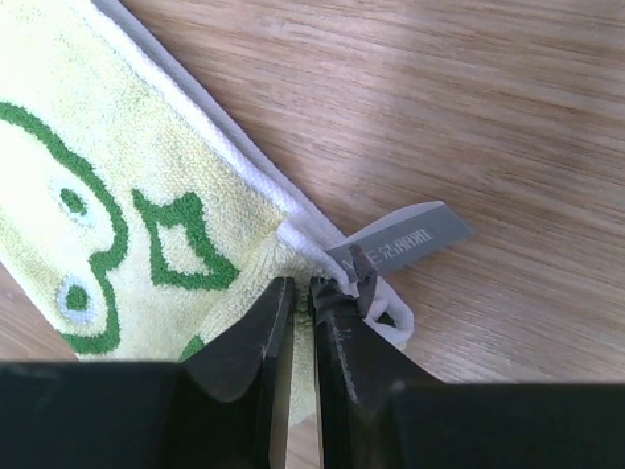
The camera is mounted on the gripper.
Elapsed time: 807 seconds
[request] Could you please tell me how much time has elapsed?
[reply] 807 seconds
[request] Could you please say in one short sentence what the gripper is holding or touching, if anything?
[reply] The gripper is holding a corner of the towel near its grey tag.
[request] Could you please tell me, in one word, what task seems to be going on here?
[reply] Folding
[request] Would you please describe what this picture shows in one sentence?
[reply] A dark gripper is pinching the corner of a pale yellow-green towel with a green design and white edging, with a grey tag sticking out, on a wood-grain surface.
[request] Which has the larger distance to the camera, the towel seen at (46, 186) or the spot at pixel (309, 78)?
[reply] towel seen at (46, 186)
